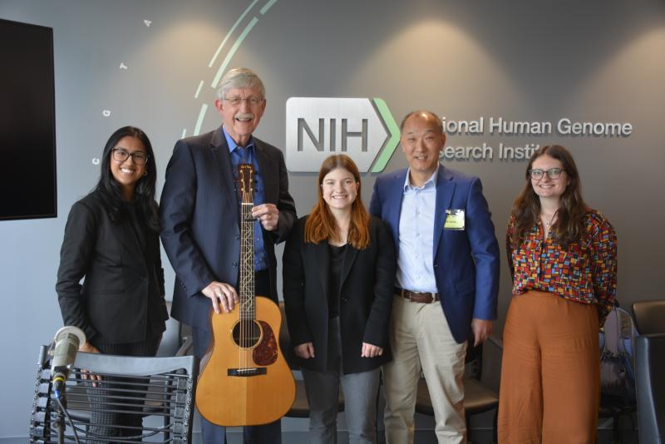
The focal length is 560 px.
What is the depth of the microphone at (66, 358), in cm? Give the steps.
Edges: (80, 329), (55, 396)
Actual span across the view ~ 17.5 cm
Span in the image = sqrt((80 - 55)**2 + (396 - 329)**2) = 72 px
Depth = focal length * actual span / span in the image = 560 * 17.5 / 72 = 136.1 cm
